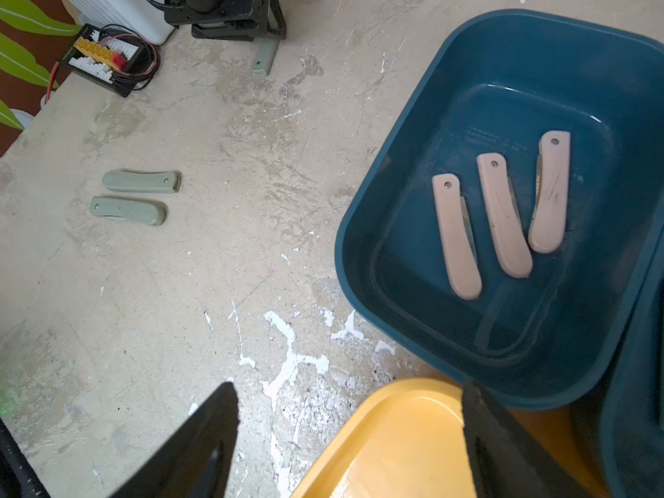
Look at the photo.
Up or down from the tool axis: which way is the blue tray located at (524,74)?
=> Up.
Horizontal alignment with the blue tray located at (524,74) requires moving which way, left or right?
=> Right.
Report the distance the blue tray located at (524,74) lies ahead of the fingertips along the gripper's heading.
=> 8.9 in.
